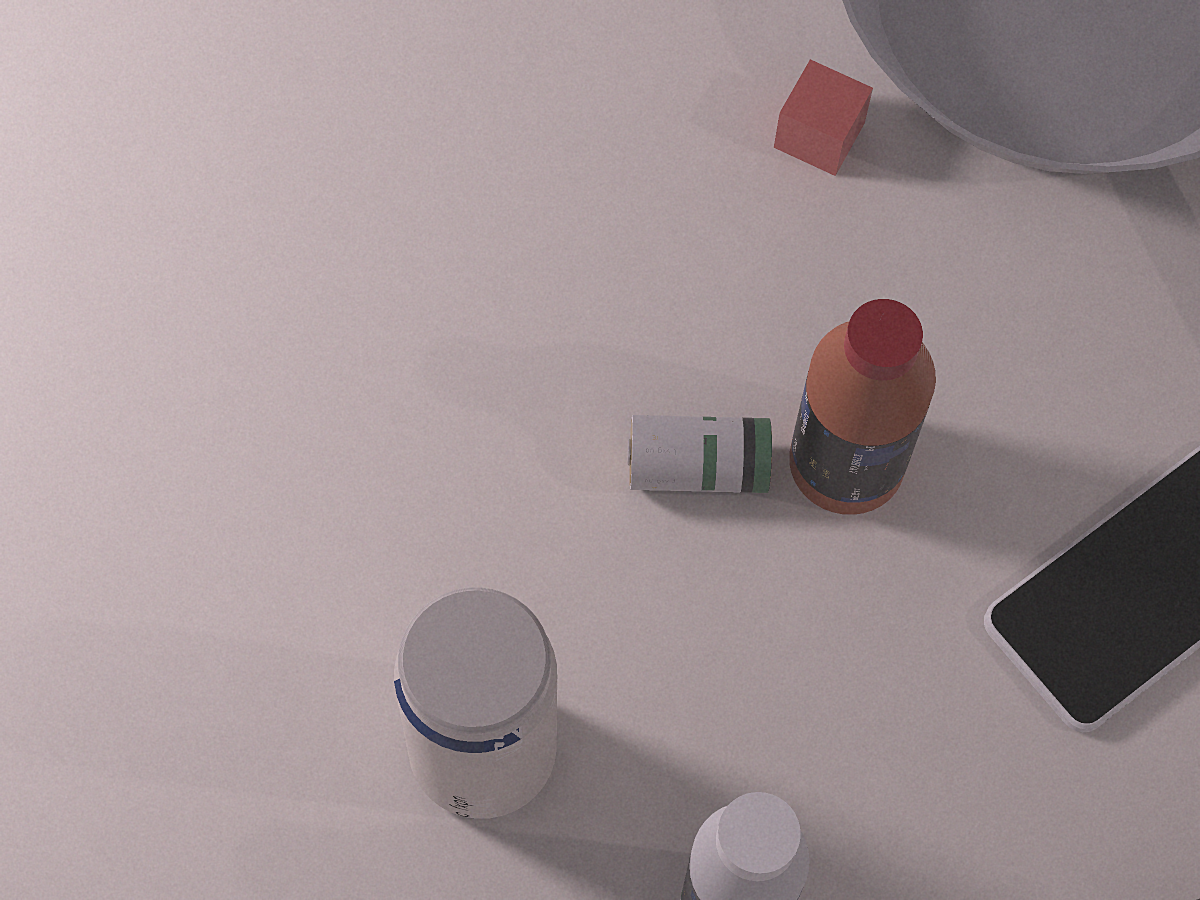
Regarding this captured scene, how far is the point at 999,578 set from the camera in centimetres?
107.6

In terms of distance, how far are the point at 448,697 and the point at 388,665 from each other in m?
0.142

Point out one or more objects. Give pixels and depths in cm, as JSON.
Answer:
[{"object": "block", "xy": [822, 117], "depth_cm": 112.6}, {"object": "bottle", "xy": [862, 409], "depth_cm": 99.3}]

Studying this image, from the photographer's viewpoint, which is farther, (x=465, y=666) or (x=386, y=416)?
(x=386, y=416)

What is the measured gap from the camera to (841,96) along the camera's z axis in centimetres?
113.0

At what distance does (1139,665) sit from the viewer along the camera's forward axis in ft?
3.455

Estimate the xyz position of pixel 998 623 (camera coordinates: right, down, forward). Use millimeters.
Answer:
(172, 75, 1059)

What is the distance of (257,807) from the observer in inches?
40.56

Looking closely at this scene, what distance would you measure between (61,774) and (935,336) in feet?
1.423

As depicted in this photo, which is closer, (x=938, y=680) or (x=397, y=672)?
(x=397, y=672)

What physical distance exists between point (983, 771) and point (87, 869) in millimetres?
379

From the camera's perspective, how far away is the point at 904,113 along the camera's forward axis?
3.821 ft

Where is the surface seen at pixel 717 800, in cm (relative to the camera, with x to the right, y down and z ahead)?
(5.0, 14.8, 103.5)

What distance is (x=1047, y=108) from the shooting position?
3.815 ft

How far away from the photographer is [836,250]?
44.73 inches

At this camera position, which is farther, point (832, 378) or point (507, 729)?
point (832, 378)

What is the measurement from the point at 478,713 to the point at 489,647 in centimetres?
2.6

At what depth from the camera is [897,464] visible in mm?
1044
